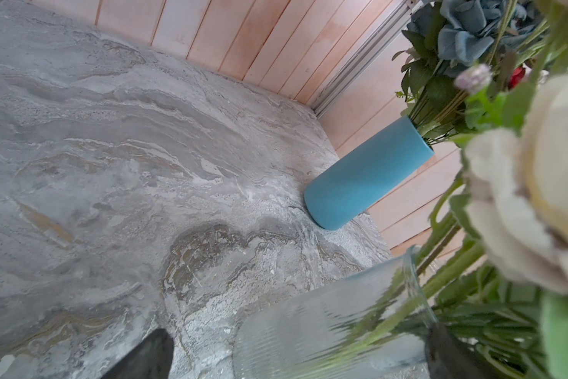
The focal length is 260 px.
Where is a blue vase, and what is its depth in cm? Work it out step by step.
Position in the image: (377, 166)
Endpoints: (310, 215), (419, 135)
Span in pixels = √((419 − 310)² + (215 − 135)²) = 135 px
Real span ≈ 21.2 cm
Depth = focal length × real span / span in pixels = 260 × 21.2 / 135 = 40.8 cm
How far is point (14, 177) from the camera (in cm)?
21.5
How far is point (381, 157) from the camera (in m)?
0.39
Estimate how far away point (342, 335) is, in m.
0.20
